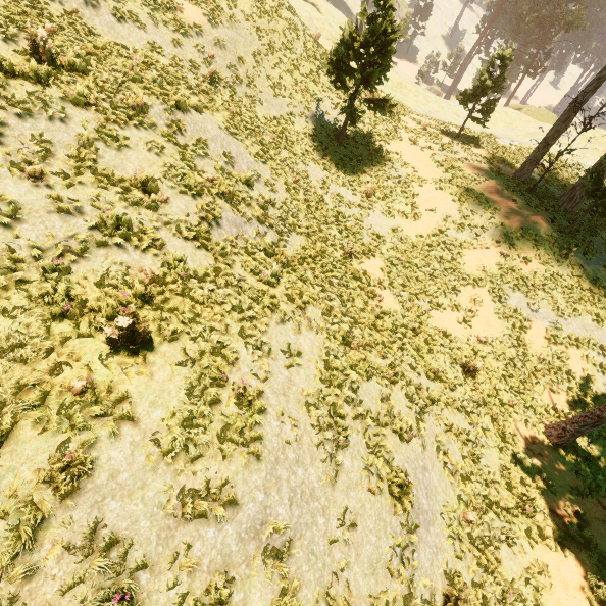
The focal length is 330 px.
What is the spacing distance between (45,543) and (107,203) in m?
6.68

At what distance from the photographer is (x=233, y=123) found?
15140 mm

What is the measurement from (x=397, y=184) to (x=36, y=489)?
2171 cm

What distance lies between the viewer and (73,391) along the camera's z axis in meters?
4.59

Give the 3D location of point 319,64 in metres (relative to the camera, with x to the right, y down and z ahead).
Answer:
(1.24, -17.30, 24.16)

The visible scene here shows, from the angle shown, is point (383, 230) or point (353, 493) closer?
point (353, 493)

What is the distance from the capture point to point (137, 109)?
9967mm

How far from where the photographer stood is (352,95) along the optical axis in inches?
823

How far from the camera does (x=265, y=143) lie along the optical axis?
16.5 meters

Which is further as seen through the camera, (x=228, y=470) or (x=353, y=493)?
(x=353, y=493)

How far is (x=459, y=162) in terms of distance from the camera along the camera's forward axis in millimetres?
22981

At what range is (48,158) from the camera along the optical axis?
743 cm

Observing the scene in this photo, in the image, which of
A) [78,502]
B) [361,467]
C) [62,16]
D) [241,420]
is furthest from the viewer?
[62,16]

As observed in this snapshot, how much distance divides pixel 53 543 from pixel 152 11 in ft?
69.5

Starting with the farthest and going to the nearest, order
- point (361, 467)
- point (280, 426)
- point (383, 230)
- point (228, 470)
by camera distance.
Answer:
point (383, 230) → point (361, 467) → point (280, 426) → point (228, 470)

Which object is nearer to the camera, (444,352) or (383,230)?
(444,352)

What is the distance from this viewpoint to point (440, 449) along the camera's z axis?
32.0 ft

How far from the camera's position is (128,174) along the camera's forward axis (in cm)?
855

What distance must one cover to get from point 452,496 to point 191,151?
13228 mm

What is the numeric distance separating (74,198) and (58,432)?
5240 millimetres

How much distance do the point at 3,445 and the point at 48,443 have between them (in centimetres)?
44

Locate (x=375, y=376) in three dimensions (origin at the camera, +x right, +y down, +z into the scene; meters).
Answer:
(2.20, 2.24, 9.80)

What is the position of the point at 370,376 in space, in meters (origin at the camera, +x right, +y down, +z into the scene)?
(1.94, 2.12, 9.29)
